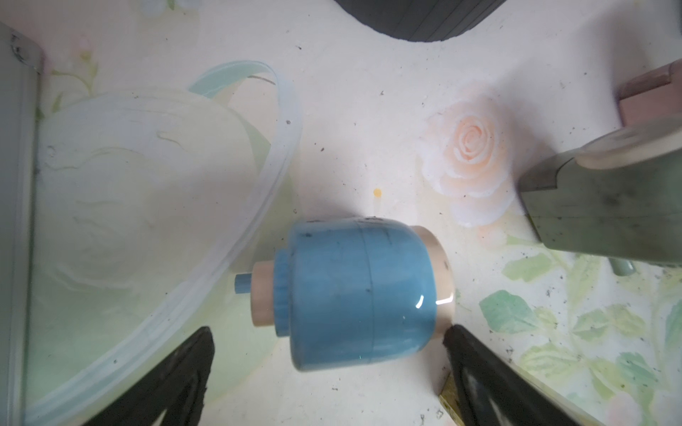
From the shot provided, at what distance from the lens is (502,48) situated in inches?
7.75

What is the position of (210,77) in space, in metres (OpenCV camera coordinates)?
(-0.083, -0.081, 0.161)

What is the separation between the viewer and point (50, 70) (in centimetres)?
14.7

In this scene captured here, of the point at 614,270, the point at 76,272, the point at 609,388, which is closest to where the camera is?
the point at 76,272

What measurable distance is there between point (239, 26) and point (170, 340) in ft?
0.659

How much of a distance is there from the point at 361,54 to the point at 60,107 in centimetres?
19.8

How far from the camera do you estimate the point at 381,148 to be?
0.584 ft

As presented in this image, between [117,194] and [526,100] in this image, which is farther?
[526,100]

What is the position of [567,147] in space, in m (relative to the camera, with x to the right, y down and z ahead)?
(0.199, -0.047, 0.203)

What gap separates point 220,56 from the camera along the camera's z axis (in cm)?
16.3

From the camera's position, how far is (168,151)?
0.512ft

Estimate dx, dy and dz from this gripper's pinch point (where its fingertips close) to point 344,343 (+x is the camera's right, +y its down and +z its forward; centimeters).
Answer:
(0.4, -0.3, -0.7)

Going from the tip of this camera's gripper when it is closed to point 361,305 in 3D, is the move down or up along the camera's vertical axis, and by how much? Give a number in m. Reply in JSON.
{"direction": "up", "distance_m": 0.017}

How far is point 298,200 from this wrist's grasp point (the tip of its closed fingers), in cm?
9.4

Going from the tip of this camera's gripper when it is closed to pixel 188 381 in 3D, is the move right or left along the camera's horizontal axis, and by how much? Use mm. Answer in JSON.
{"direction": "left", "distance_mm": 49}

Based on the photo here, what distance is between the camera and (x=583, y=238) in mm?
161

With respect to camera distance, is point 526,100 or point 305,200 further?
point 526,100

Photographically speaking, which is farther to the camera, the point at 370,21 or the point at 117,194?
the point at 370,21

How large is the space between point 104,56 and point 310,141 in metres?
0.139

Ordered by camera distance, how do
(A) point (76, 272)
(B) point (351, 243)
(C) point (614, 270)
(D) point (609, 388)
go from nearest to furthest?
(B) point (351, 243) < (A) point (76, 272) < (C) point (614, 270) < (D) point (609, 388)

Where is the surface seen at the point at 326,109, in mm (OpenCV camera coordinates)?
(-5, -66, 173)

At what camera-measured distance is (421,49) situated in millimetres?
186

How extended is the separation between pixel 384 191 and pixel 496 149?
0.101 m

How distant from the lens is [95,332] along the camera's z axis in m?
0.146

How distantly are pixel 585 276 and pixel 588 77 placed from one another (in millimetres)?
162

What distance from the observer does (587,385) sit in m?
0.199
